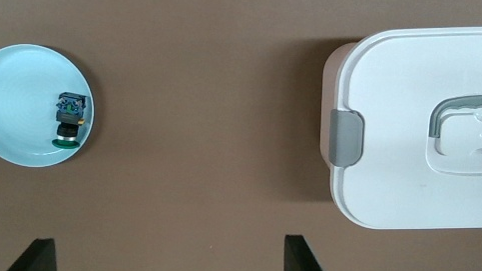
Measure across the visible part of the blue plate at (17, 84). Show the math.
True span ≈ 18.1 cm
Edge pixels: (3, 158), (56, 53)
Apparent span = sqrt((56 - 3)^2 + (158 - 53)^2) = 118 px
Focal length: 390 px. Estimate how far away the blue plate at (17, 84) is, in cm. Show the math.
Distance = focal length * true span / apparent span = 390 * 18.1 / 118 = 59.8 cm
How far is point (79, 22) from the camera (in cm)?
55.7
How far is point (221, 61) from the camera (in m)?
0.569
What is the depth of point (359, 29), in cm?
55.9
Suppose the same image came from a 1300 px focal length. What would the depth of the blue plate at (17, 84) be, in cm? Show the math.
Distance = focal length * true span / apparent span = 1300 * 18.1 / 118 = 199.4 cm
